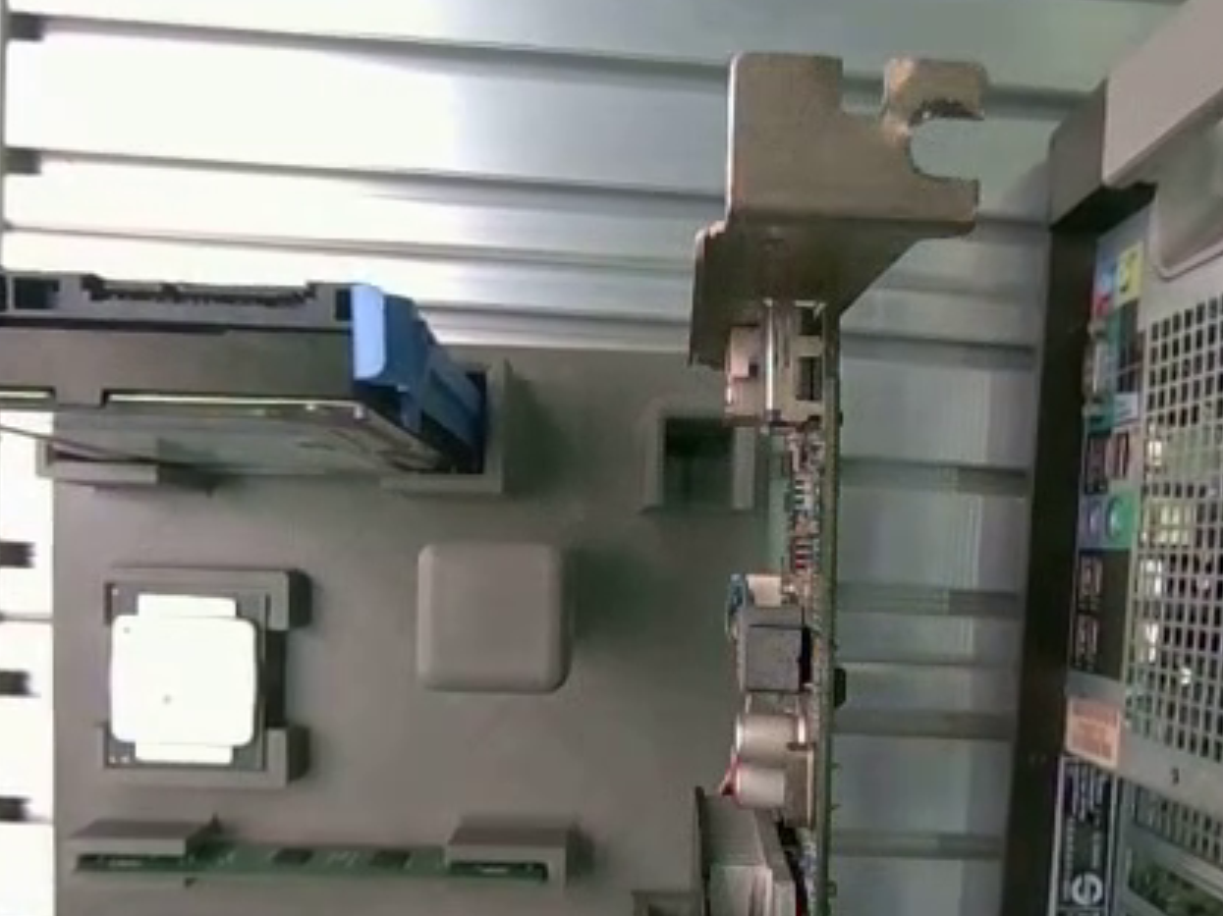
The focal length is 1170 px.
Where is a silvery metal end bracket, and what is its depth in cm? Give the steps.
Pixel: (820, 189)
Opposite edges: (726, 208), (973, 221)
Size in pixels = sqrt((973 - 726)^2 + (221 - 208)^2) = 247 px
Actual size ≈ 2.4 cm
Distance from the camera = focal length * actual size / size in pixels = 1170 * 2.4 / 247 = 11.4 cm
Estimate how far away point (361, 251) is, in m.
0.36
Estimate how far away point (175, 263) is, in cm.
35.6
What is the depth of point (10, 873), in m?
0.36
